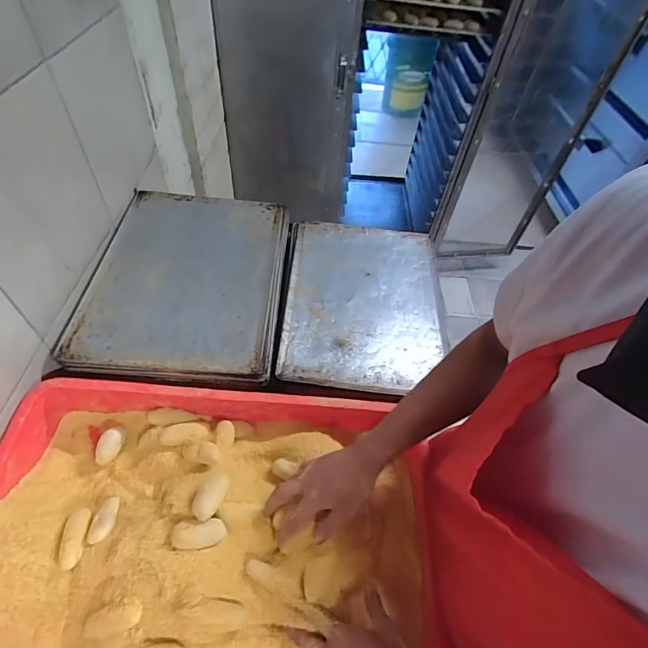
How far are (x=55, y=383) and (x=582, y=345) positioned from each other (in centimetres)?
67.3

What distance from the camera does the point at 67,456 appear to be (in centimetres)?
61.6

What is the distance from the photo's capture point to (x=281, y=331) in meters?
0.73

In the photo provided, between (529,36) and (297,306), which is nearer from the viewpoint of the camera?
(297,306)

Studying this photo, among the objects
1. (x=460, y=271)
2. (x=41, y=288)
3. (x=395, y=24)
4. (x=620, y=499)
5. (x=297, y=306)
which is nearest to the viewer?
(x=620, y=499)

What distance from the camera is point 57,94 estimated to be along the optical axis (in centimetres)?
61.3

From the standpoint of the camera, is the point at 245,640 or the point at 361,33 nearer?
the point at 245,640

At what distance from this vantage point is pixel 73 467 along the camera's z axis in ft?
1.99

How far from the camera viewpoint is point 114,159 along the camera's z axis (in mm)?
783

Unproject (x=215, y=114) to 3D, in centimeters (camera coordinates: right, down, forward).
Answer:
(-37.4, -72.3, 134.8)

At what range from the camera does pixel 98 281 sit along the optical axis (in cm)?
72.3

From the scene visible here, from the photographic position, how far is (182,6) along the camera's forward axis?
102.5 cm

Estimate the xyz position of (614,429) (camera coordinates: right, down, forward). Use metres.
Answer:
(0.159, 0.058, 0.214)

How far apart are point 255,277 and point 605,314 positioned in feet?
2.09

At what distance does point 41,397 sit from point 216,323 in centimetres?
28.3

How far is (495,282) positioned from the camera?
2.10 meters

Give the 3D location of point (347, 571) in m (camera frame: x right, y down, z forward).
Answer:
(0.030, 0.315, 0.497)

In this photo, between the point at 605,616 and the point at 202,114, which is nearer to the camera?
the point at 605,616

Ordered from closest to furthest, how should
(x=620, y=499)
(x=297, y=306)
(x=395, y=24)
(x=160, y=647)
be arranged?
(x=620, y=499), (x=160, y=647), (x=297, y=306), (x=395, y=24)

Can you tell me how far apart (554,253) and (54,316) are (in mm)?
706

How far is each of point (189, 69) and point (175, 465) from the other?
44.21 inches

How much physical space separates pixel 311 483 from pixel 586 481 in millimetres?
325

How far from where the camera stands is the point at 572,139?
5.253ft
